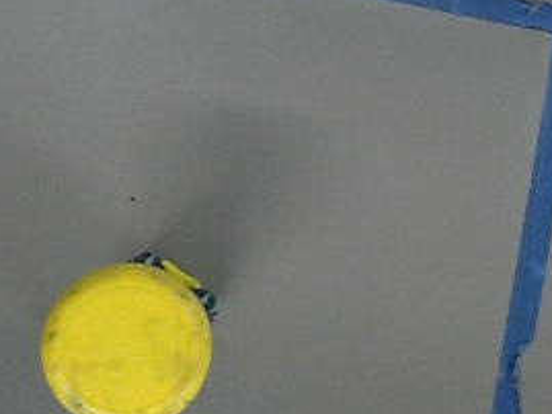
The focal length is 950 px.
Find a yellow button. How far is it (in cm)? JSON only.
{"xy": [128, 335], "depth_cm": 21.3}
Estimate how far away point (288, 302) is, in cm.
29.9
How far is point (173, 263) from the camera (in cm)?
29.5
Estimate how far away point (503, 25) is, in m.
0.31
